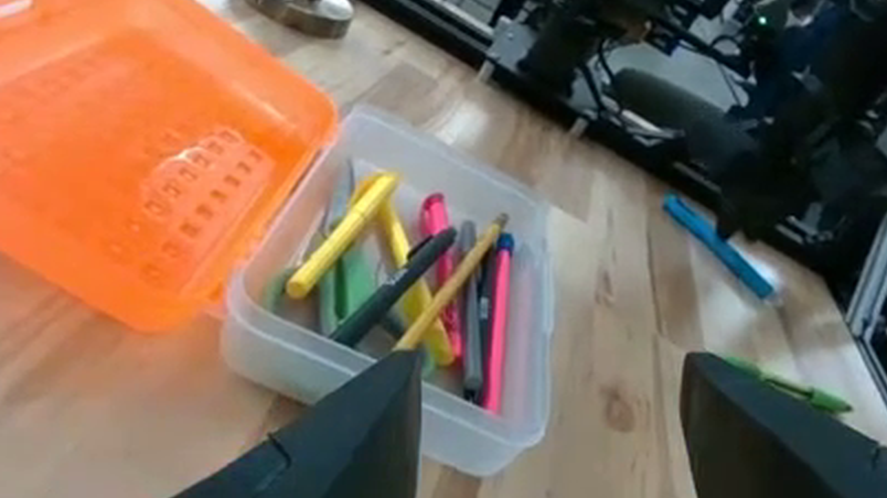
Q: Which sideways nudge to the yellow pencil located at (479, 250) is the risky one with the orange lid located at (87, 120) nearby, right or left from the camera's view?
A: left
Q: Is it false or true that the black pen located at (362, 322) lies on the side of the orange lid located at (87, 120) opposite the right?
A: false
